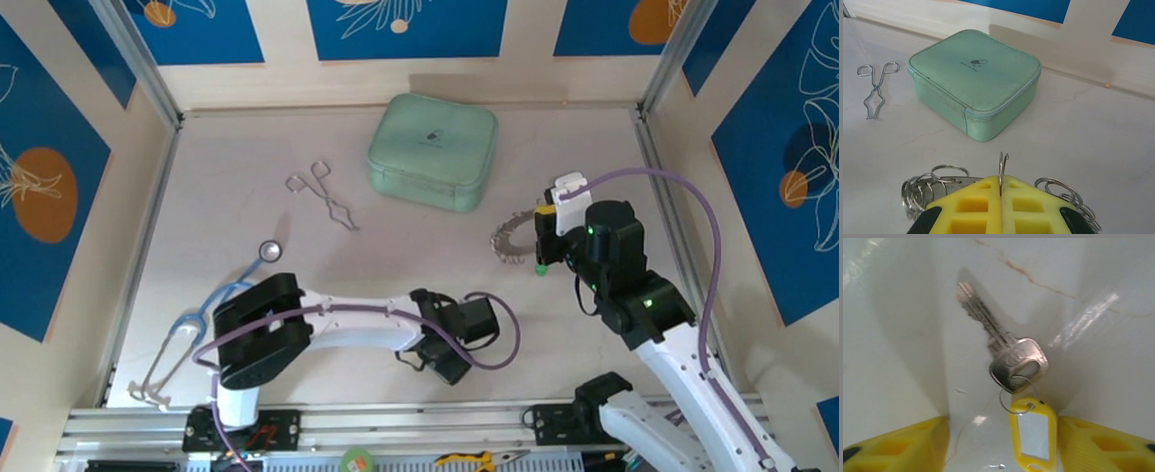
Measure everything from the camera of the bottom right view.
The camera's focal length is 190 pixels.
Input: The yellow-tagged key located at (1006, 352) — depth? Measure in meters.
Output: 0.085 meters, roughly.
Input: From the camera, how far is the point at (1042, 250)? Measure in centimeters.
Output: Somewhere near 7.4 centimeters.
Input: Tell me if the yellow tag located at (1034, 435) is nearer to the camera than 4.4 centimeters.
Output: no
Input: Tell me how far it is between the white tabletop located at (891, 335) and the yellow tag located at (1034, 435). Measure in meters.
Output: Close to 0.079 meters.
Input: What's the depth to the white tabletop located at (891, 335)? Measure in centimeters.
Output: About 8.2 centimeters from the camera.
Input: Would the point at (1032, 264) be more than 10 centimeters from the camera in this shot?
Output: no
